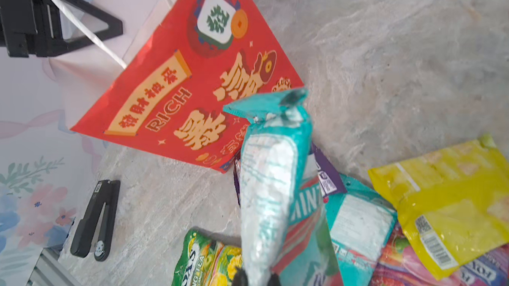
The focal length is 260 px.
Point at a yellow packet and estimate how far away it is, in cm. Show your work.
Pixel: (465, 201)
Edges: (453, 145), (485, 253)
Span in pixels = √((485 - 453)² + (253 - 145)²) = 113 px
Real span ≈ 11.7 cm
Depth = focal length · real span / span in pixels = 260 · 11.7 / 113 = 26.9 cm
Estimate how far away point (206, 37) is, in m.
0.253
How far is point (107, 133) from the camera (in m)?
0.254
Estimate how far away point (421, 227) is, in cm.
26.5
